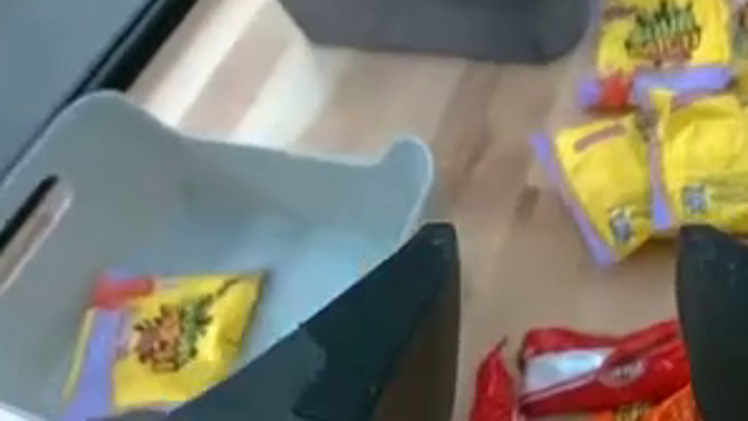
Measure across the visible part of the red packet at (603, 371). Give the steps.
Actual size ≈ 2.6 cm
Edge pixels: (602, 337), (606, 410)
Size in pixels = √((606 - 602)² + (410 - 337)²) = 73 px
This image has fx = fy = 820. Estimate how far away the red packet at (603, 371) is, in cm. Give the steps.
Depth = focal length · actual size / size in pixels = 820 · 2.6 / 73 = 29.2 cm
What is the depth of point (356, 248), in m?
0.381
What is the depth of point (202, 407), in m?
0.062
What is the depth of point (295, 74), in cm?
47.8
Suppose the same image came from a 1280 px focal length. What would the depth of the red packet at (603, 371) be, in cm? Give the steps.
Depth = focal length · actual size / size in pixels = 1280 · 2.6 / 73 = 45.6 cm
